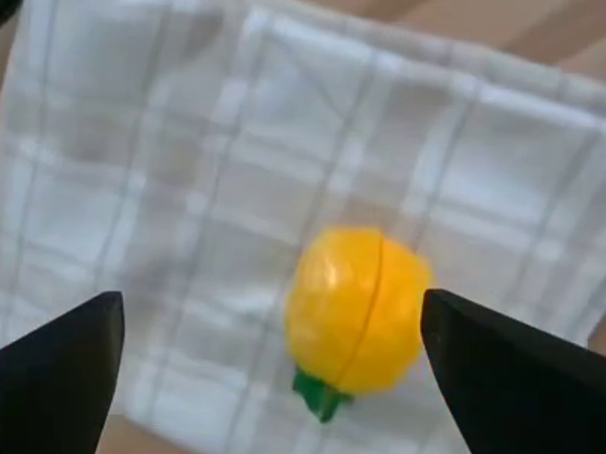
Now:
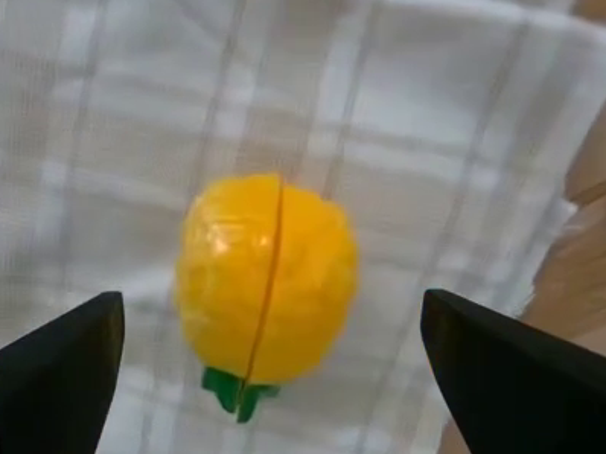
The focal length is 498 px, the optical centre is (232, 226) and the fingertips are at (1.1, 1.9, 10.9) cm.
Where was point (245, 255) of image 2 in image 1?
[351, 290]
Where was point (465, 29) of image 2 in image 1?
[544, 130]
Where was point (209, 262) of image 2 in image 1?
[321, 292]
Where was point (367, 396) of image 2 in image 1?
[428, 420]
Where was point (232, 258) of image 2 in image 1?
[340, 291]
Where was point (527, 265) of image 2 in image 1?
[583, 326]
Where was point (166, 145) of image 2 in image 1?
[288, 193]
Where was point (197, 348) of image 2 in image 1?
[299, 357]
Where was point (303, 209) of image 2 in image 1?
[398, 259]
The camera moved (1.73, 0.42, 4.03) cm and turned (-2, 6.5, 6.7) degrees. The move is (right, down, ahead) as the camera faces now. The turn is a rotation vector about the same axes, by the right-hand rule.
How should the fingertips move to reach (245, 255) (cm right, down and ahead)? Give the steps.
Same point in image 1: (351, 290)
Lens distortion: small
Without the rotation = (351, 290) rotated by (2, -6.5, -6.7) degrees = (298, 261)
Parallax in x = 298 - 245 = 53 px
Pixels from centre = 298 - 232 = 66 px
Depth = (focal length × move right - pixels from centre × move ahead) / parallax = (498 × 1.73 - 66 × 4.03) / 53 = (861.54 - 265.98) / 53 = 595.56 / 53 = 11.2 cm
Right of the camera = (x - centre x) × depth / focal length = (245 - 232) × 11.2 / 498 = 0.3 cm
Down from the camera = (y - centre y) × depth / focal length = (255 - 226) × 11.2 / 498 = 0.7 cm
From the fingertips = (right, down, depth) - fingertips = (0.3, 0.7, 11.2) - (1.1, 1.9, 10.9) = (-0.8, -1.2, 0.3) cm
Between the fingers? maybe
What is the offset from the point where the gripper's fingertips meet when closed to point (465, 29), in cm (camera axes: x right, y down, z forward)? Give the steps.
Same point in image 1: (544, 130)
Lens distortion: small
Without the rotation = (544, 130) rotated by (2, -6.5, -6.7) degrees = (459, 87)
Parallax in y = 87 - 29 = 58 px
Pixels from centre = 87 - 226 = -139 px
Depth = (focal length × move down - pixels from centre × move ahead) / parallax = (498 × 0.42 - (-139) × 4.03) / 58 = (209.16 - (-560.17)) / 58 = 769.33 / 58 = 13.3 cm
Right of the camera = (x - centre x) × depth / focal length = (465 - 232) × 13.3 / 498 = 6.2 cm
Down from the camera = (y - centre y) × depth / focal length = (29 - 226) × 13.3 / 498 = -5.3 cm
From the fingertips = (right, down, depth) - fingertips = (6.2, -5.3, 13.3) - (1.1, 1.9, 10.9) = (5.1, -7.2, 2.4) cm
Between the fingers? no
